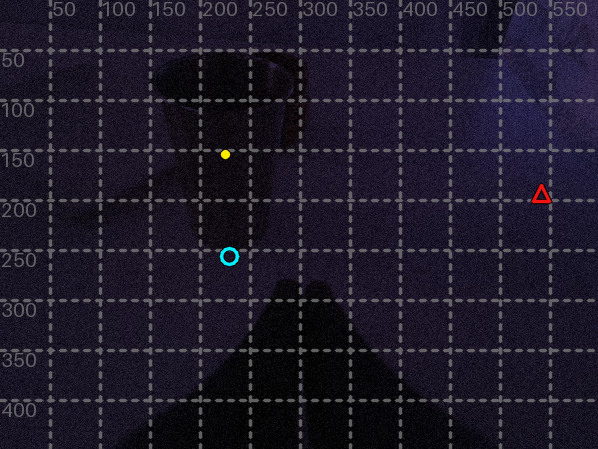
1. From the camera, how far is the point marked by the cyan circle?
I'd estimate 13.4 in.
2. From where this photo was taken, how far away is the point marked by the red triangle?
About 16.8 in.
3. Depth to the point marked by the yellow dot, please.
Around 11.0 in.
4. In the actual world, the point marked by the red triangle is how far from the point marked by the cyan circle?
It comes to 11.5 in.
